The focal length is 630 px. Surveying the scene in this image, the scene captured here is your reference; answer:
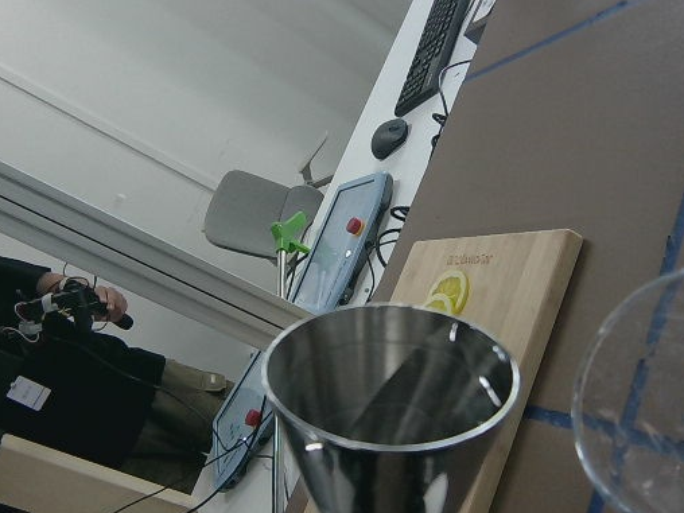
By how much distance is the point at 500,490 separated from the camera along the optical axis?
448 millimetres

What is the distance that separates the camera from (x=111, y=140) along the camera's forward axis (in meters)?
2.421

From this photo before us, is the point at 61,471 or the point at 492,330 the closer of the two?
the point at 492,330

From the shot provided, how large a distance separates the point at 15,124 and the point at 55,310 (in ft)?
4.616

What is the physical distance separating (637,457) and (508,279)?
1.145 feet

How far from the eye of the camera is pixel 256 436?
3.575ft

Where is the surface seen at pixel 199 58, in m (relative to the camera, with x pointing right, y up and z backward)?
(-0.588, 0.820, -2.567)

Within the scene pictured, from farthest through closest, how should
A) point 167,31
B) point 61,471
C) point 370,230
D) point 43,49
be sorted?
point 167,31 → point 43,49 → point 61,471 → point 370,230

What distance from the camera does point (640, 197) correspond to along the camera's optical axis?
0.457 metres

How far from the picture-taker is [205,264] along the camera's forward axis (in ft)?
2.145

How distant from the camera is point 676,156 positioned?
44.4 centimetres

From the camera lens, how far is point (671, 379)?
7.45 inches

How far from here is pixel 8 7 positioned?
2.289 meters

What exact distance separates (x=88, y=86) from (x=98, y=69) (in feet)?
0.272

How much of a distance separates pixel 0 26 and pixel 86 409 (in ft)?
5.108

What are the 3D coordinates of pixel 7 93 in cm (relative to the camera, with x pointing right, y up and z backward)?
(-123.5, 60.2, -228.2)

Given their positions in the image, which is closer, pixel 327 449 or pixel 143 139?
pixel 327 449

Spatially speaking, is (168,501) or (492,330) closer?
(492,330)

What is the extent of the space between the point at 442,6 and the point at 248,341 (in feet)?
3.099

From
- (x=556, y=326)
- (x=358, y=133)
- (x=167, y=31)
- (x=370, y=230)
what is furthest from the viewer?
(x=167, y=31)

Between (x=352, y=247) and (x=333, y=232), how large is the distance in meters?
0.131

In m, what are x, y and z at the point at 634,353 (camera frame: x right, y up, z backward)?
(0.082, -0.027, -0.177)

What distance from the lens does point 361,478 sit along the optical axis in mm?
164
